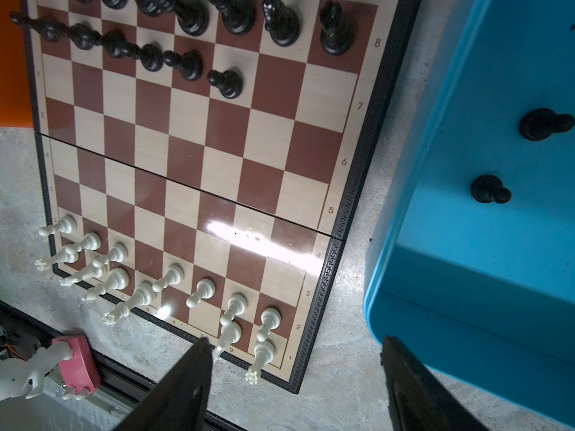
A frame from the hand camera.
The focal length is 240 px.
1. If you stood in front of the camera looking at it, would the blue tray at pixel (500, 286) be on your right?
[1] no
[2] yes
[1]
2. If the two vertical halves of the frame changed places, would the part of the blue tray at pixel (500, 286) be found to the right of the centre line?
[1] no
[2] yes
[1]
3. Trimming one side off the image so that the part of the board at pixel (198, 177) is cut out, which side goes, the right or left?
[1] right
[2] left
[2]
